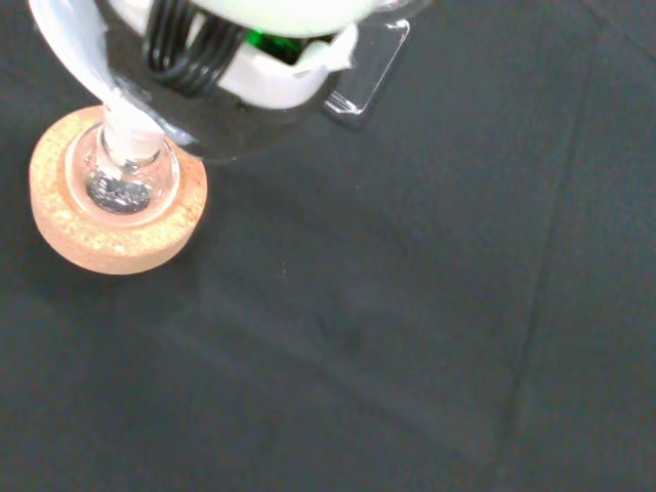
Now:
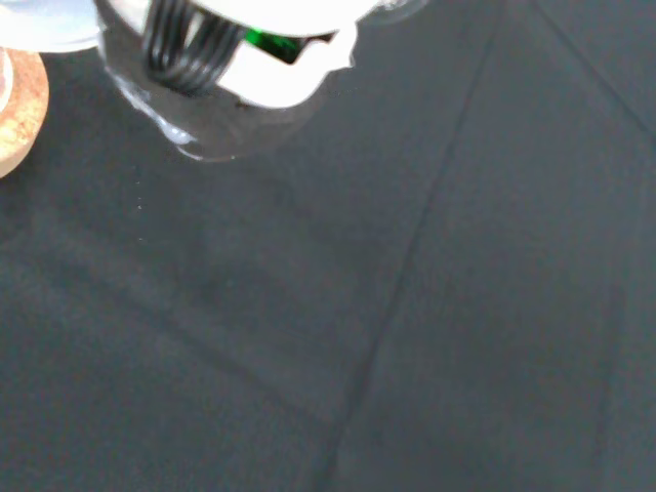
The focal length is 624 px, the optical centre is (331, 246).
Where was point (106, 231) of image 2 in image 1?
[259, 294]
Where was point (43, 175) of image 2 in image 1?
[205, 252]
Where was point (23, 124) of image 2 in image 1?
[189, 209]
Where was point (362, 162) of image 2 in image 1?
[477, 209]
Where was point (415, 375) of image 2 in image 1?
[560, 412]
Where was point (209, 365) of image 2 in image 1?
[360, 410]
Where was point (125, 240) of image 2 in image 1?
[276, 301]
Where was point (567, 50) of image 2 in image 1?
out of view
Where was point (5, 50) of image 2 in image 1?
[172, 151]
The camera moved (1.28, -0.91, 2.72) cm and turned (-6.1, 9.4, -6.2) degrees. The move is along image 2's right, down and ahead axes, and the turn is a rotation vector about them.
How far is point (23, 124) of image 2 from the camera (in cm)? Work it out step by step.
Same point in image 1: (189, 209)
Lens distortion: small
Corrected for the turn = (189, 209) rotated by (6.1, -9.4, 6.2) degrees = (82, 116)
Parallax in x = 82 - 23 = 59 px
Pixels from centre = 82 - 331 = -249 px
Depth = (focal length · move right - pixels from centre · move ahead) / parallax = (624 · 1.28 - (-249) · 2.72) / 59 = (798.72 - (-677.28)) / 59 = 1476 / 59 = 25.0 cm
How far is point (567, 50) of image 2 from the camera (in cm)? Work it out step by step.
Same point in image 1: out of view, so can't triangulate
Estimated depth ≈ 56.4 cm
